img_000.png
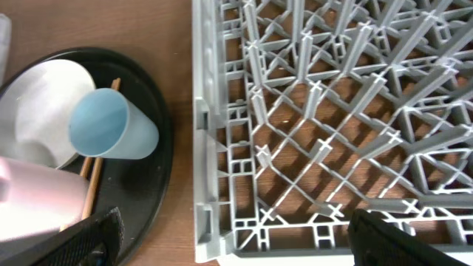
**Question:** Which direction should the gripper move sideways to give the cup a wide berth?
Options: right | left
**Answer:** right

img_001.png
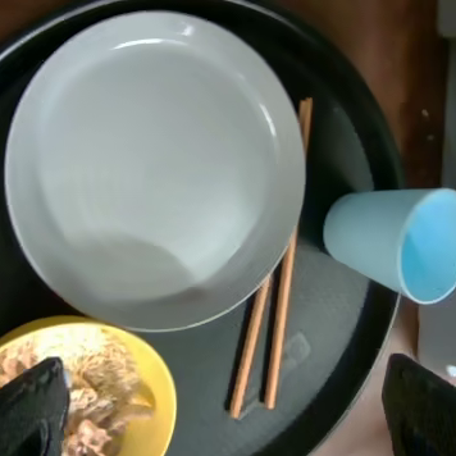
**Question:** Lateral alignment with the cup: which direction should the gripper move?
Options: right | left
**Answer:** right

